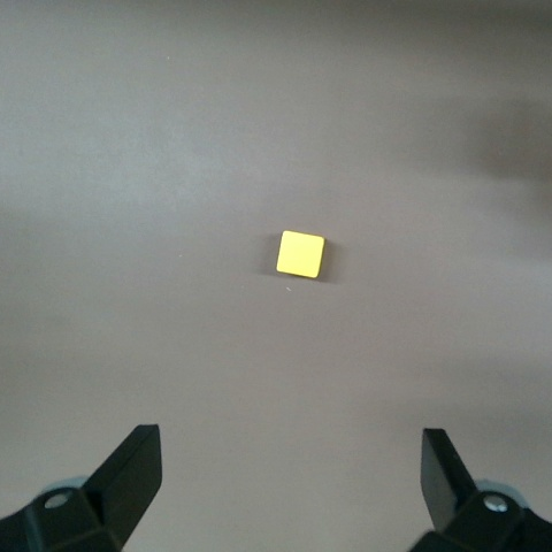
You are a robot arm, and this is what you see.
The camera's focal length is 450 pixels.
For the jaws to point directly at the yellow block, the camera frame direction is up.
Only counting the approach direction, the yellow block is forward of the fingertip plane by 379 millimetres.
